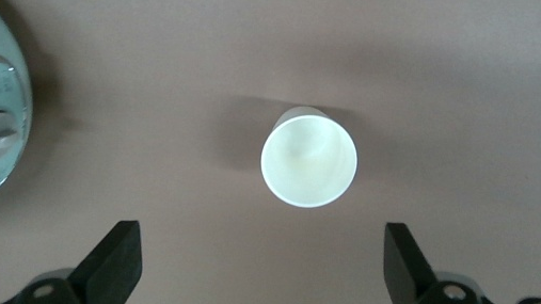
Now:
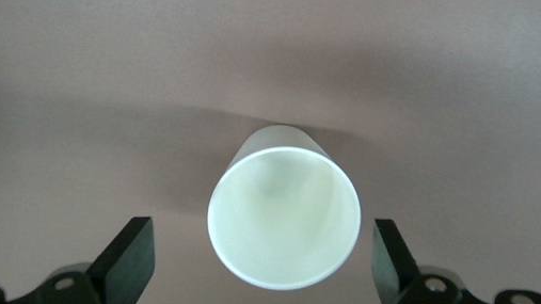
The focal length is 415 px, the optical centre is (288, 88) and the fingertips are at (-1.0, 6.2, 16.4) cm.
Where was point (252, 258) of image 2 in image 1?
[288, 191]
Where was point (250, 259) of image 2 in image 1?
[287, 191]
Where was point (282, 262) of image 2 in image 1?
[307, 193]
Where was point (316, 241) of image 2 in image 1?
[330, 180]
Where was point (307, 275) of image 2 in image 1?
[324, 198]
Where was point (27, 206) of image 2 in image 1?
[130, 169]
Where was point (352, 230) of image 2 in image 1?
[352, 170]
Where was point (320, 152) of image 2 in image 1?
[333, 120]
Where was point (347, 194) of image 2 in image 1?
[349, 149]
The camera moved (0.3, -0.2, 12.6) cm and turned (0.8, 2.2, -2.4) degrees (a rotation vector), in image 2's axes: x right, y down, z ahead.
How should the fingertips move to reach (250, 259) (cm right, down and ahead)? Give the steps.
In image 1: (287, 191)
Lens distortion: small
Without the rotation = (287, 191) rotated by (-0.8, -2.2, 2.4) degrees = (267, 197)
Shift in y = 197 − 259 = -62 px
Pixels from centre = 197 − 88 = 109 px
Depth = (focal length × move down − pixels from centre × move ahead) ÷ shift = (415 × (-0.2) − 109 × 12.6) ÷ (-62) = (-83 − 1373.4) ÷ (-62) = -1456.4 ÷ (-62) = 23.5 cm
Right of the camera = (x − centre x) × depth ÷ focal length = (250 − 288) × 23.5 ÷ 415 = -2.2 cm
Down from the camera = (y − centre y) × depth ÷ focal length = (259 − 88) × 23.5 ÷ 415 = 9.7 cm
Offset = (right, down, depth) − fingertips = (-2.2, 9.7, 23.5) − (-1.0, 6.2, 16.4) = (-1.2, 3.5, 7.1) cm
Between the fingers? no
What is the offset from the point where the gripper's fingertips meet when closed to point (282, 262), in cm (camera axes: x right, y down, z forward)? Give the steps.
In image 1: (307, 193)
Lens distortion: small
Without the rotation = (307, 193) rotated by (-0.8, -2.2, 2.4) degrees = (287, 199)
Shift in y = 199 − 262 = -63 px
Pixels from centre = 199 − 88 = 111 px
Depth = (focal length × move down − pixels from centre × move ahead) ÷ shift = (415 × (-0.2) − 111 × 12.6) ÷ (-63) = (-83 − 1398.6) ÷ (-63) = -1481.6 ÷ (-63) = 23.5 cm
Right of the camera = (x − centre x) × depth ÷ focal length = (282 − 288) × 23.5 ÷ 415 = -0.3 cm
Down from the camera = (y − centre y) × depth ÷ focal length = (262 − 88) × 23.5 ÷ 415 = 9.9 cm
Offset = (right, down, depth) − fingertips = (-0.3, 9.9, 23.5) − (-1.0, 6.2, 16.4) = (0.7, 3.7, 7.1) cm
Between the fingers? no
